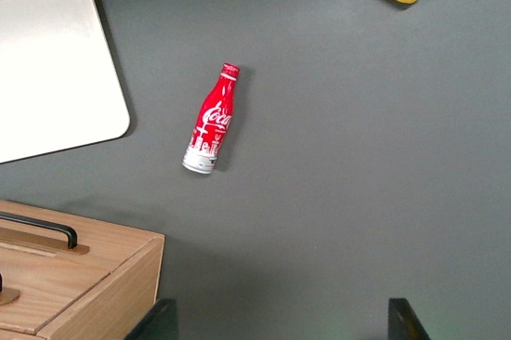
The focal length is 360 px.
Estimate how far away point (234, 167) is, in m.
0.66
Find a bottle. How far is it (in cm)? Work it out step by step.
Position in the image: (216, 112)
Opposite edges: (195, 171), (232, 65)
Span in the image = √((232 - 195)² + (171 - 65)²) = 112 px
True span ≈ 18.8 cm
Depth = focal length · true span / span in the image = 360 · 18.8 / 112 = 60.4 cm
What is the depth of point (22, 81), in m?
0.63
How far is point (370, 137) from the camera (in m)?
0.64
